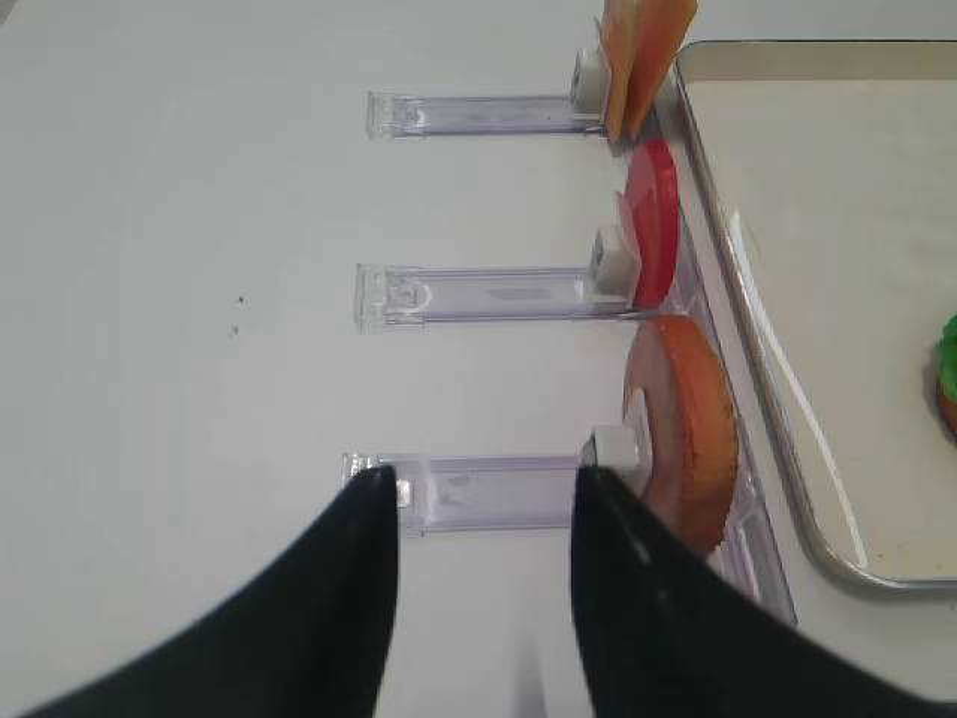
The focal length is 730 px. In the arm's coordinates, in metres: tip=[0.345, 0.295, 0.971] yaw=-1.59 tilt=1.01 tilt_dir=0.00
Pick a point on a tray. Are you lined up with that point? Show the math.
Tray: at (823, 142)
Where the gripper would land, going straight down: (493, 708)
Error right in the image ≈ 0.215 m
Error up in the image ≈ 0.319 m
Image right, in the arm's axes = (cos(yaw), sin(yaw)) = (cos(-1.59), sin(-1.59)) = (-0.019, -1.000)
Image up, in the arm's axes = (-sin(yaw), cos(yaw)) = (1.000, -0.019)
Move = error right * image right + error up * image up = 0.215 * (-0.019, -1.000) + 0.319 * (1.000, -0.019) = (0.315, -0.221) m
Goal = tip + move = (0.345, 0.295) + (0.315, -0.221) = (0.660, 0.074) m
Distance to move = sqrt(0.315^2 + (-0.221)^2) = 0.385 m
Lined up (within 0.02 m)? 0.385 >= 0.02, so no
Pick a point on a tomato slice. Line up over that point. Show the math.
Tomato slice: at (652, 202)
Where the gripper would land, going straight down: (493, 708)
Error right in the image ≈ 0.078 m
Error up in the image ≈ 0.198 m
Image right, in the arm's axes = (cos(yaw), sin(yaw)) = (cos(-1.59), sin(-1.59)) = (-0.019, -1.000)
Image up, in the arm's axes = (-sin(yaw), cos(yaw)) = (1.000, -0.019)
Move = error right * image right + error up * image up = 0.078 * (-0.019, -1.000) + 0.198 * (1.000, -0.019) = (0.197, -0.082) m
Goal = tip + move = (0.345, 0.295) + (0.197, -0.082) = (0.542, 0.213) m
Distance to move = sqrt(0.197^2 + (-0.082)^2) = 0.213 m
Lined up before moving (within 0.02 m)? 0.213 >= 0.02, so no
